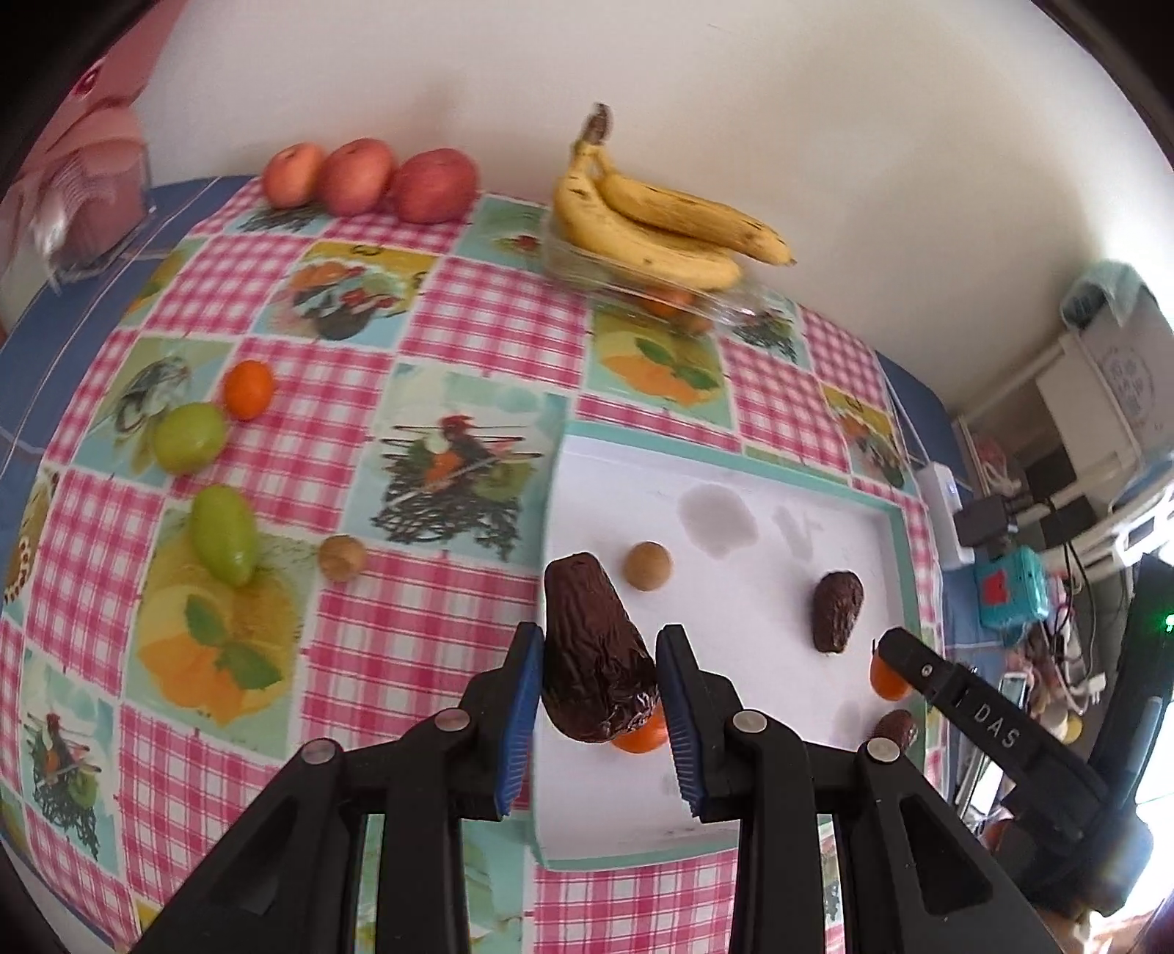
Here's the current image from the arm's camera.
Q1. Before the grasp: does the round brown fruit at x=646, y=564 fit within a 10 mm grip aperture? Format: JSON
A1. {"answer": false}

Q2. Estimate the camera's range to the white tray at x=609, y=806. [millimetres] Format: JSON
A2. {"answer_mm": 196}

Q3. how far is it the white tray at x=609, y=806 to the round brown fruit at x=646, y=564
[millimetres] Format: JSON
A3. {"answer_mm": 130}

Q4. Tell me how far into the scene the round brown fruit at x=646, y=564 sits, measured from the camera. [millimetres] Format: JSON
A4. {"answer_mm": 232}

